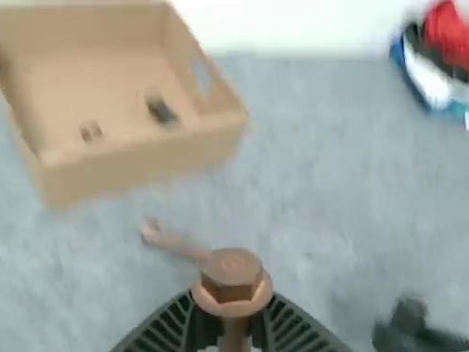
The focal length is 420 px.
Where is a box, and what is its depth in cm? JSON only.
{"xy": [136, 139], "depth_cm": 33.9}
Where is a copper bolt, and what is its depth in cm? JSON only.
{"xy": [230, 283], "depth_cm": 11.0}
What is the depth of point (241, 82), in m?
0.53
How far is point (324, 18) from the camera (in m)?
0.58
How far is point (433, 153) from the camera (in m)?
0.58
